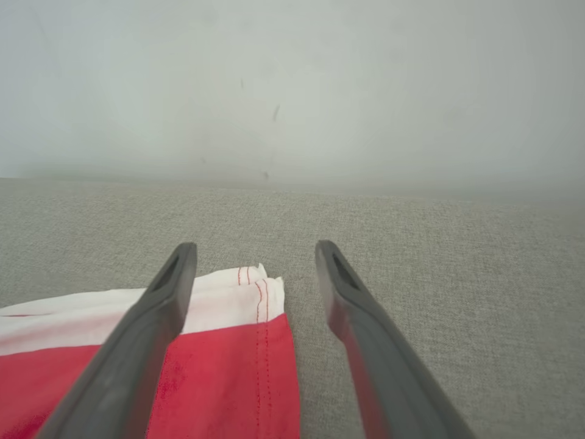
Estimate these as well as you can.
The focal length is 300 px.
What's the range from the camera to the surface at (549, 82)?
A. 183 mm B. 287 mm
B. 287 mm
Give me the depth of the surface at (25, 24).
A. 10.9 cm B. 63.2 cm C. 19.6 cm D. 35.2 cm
D. 35.2 cm
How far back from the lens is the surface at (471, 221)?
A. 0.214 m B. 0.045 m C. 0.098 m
A. 0.214 m
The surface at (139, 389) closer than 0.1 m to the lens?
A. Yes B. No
A. Yes
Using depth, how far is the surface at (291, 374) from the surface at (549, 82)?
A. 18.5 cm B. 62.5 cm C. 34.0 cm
C. 34.0 cm
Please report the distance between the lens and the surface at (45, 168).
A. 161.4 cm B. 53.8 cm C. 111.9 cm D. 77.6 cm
B. 53.8 cm
